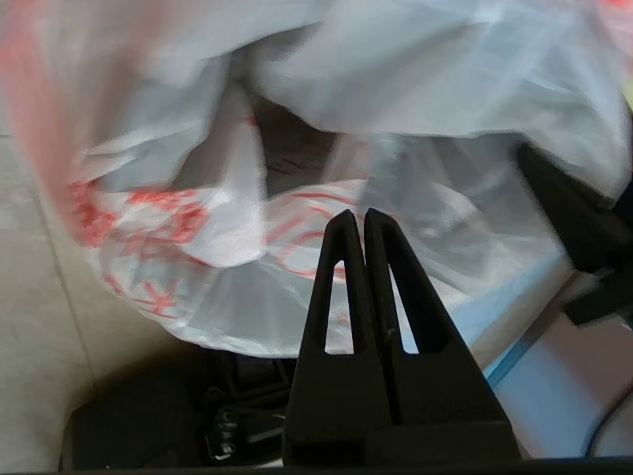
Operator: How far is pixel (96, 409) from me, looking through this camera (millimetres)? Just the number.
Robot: 601
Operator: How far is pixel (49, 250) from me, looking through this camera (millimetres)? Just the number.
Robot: 475
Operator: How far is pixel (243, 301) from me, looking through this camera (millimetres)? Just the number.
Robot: 230
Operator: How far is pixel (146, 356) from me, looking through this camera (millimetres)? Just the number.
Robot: 649
